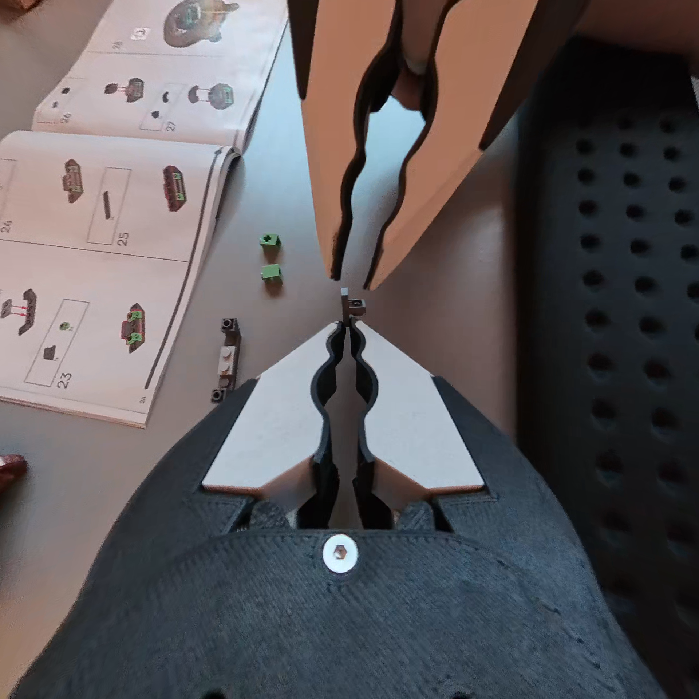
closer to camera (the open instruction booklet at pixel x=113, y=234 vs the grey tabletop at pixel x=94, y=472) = The grey tabletop.
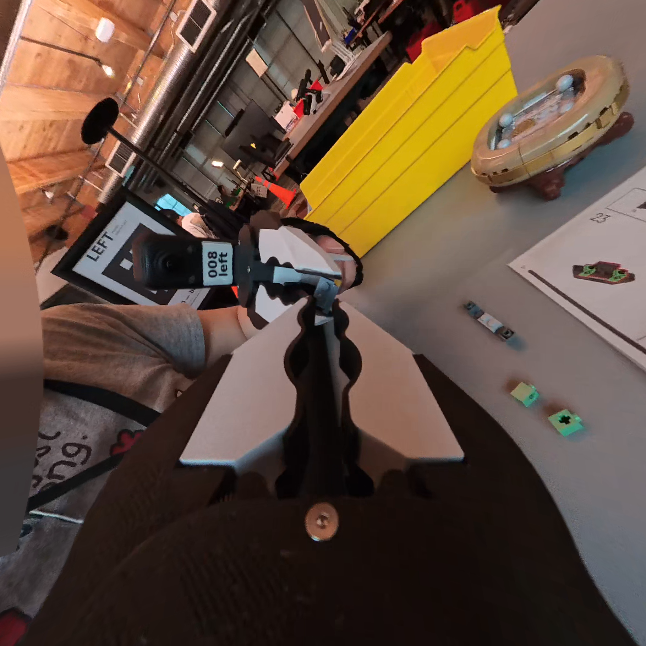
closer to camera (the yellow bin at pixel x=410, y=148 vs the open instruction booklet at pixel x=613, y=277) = The open instruction booklet.
